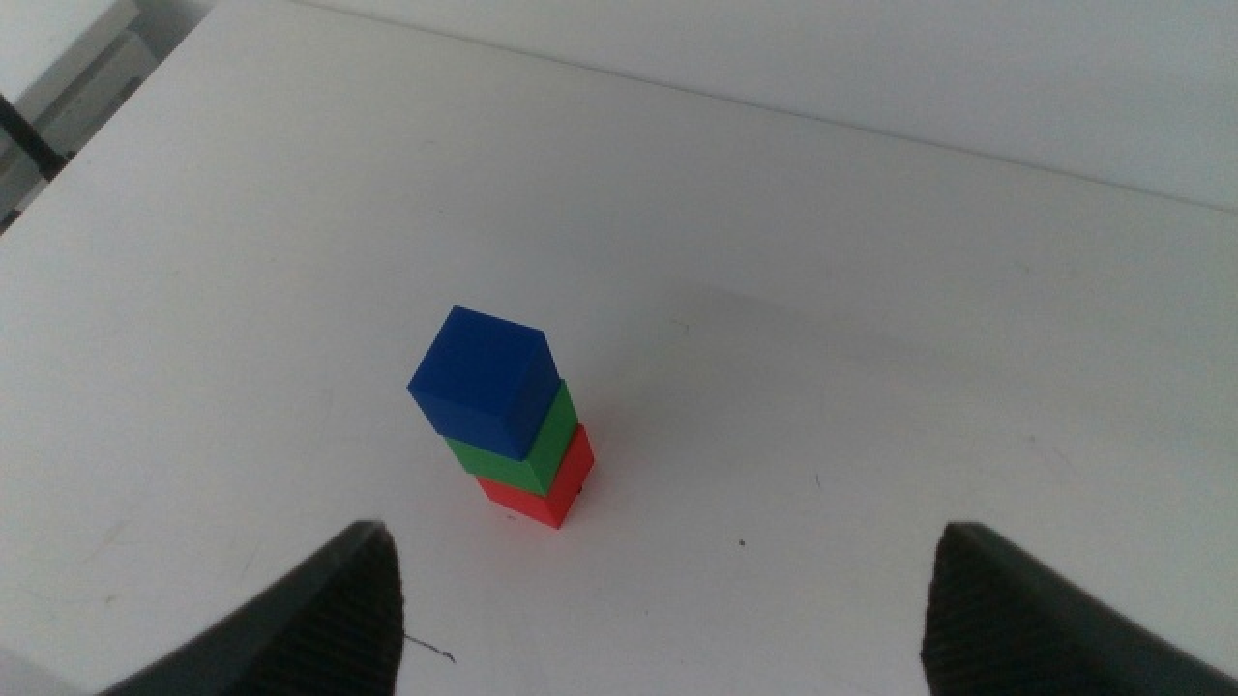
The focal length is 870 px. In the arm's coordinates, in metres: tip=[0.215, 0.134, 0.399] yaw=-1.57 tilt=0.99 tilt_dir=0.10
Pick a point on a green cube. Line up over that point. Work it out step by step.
Green cube: pixel (527, 474)
Going straight down, the gripper lands: below the image
Error right in the image ≈ -0.096 m
Error up in the image ≈ 0.169 m
Image right, in the arm's axes = (cos(yaw), sin(yaw)) = (cos(-1.57), sin(-1.57)) = (0.001, -1.000)
Image up, in the arm's axes = (-sin(yaw), cos(yaw)) = (1.000, 0.001)
Move = error right × image right + error up × image up = -0.096 × (0.001, -1.000) + 0.169 × (1.000, 0.001) = (0.169, 0.096) m
Target = tip + move = (0.215, 0.134) + (0.169, 0.096) = (0.384, 0.230) m
Distance to move = √(0.169² + 0.096²) = 0.194 m
Lined up to begin with (within 0.02 m)? 0.194 ≥ 0.02, so no
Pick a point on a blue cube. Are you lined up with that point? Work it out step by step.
Blue cube: pixel (484, 385)
Going straight down, the gripper lands: below the image
Error right in the image ≈ -0.102 m
Error up in the image ≈ 0.180 m
Image right, in the arm's axes = (cos(yaw), sin(yaw)) = (cos(-1.57), sin(-1.57)) = (0.001, -1.000)
Image up, in the arm's axes = (-sin(yaw), cos(yaw)) = (1.000, 0.001)
Move = error right × image right + error up × image up = -0.102 × (0.001, -1.000) + 0.180 × (1.000, 0.001) = (0.180, 0.102) m
Target = tip + move = (0.215, 0.134) + (0.180, 0.102) = (0.395, 0.236) m
Distance to move = √(0.180² + 0.102²) = 0.207 m
Lined up (within 0.02 m)? 0.207 ≥ 0.02, so no
